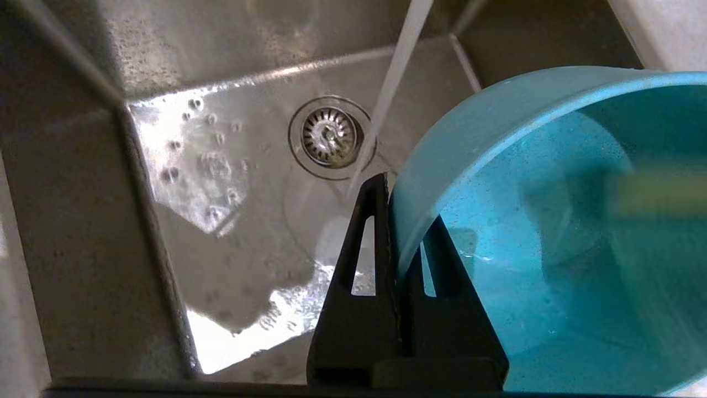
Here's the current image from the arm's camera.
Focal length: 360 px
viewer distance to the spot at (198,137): 43.0 centimetres
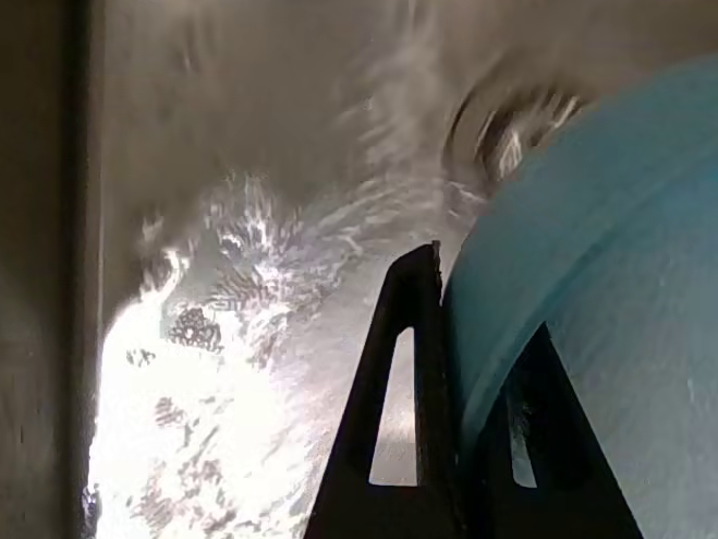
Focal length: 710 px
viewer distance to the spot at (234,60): 34.8 centimetres
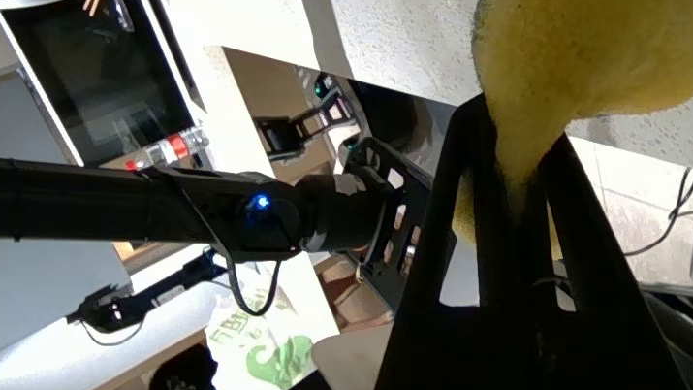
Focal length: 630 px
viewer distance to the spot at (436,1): 41.9 centimetres
